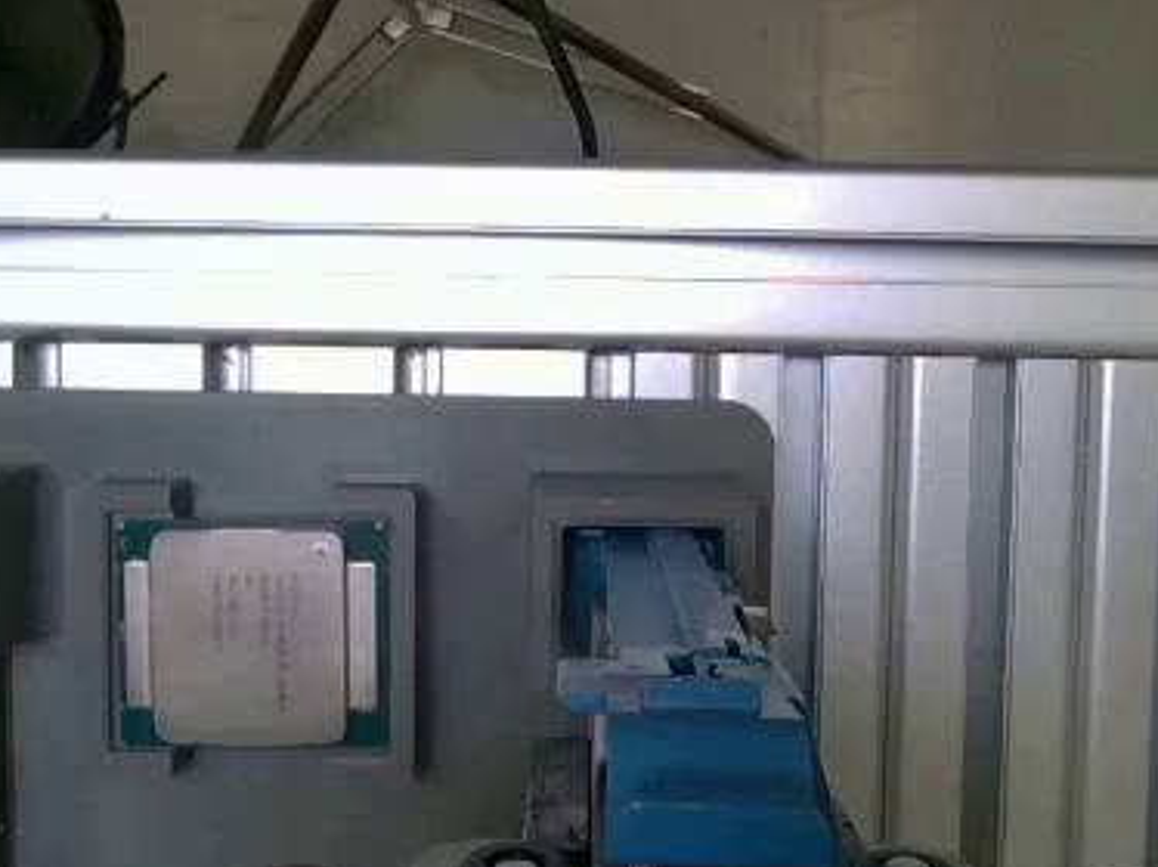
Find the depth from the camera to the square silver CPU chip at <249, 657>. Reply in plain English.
From where the picture was taken, the square silver CPU chip at <249, 657> is about 23.2 cm away.
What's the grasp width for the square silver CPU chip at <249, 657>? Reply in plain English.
The real-world width of the square silver CPU chip at <249, 657> is close to 3.7 cm.
